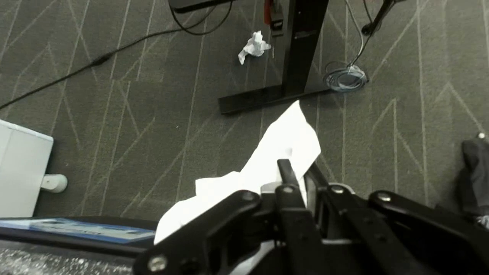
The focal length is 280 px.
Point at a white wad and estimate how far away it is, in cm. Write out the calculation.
Position in the image: (254, 46)
Opposite edges: (238, 57), (263, 40)
Size in the image = √((263 − 238)² + (57 − 40)²) = 30 px
Real size ≈ 13.5 cm
Depth = focal length × real size ÷ size in the image = 280 × 13.5 ÷ 30 = 126.0 cm
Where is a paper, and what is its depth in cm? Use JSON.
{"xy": [263, 156], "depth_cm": 16.8}
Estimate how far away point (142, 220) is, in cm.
105.0
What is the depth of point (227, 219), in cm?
10.5
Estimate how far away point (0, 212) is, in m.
0.982
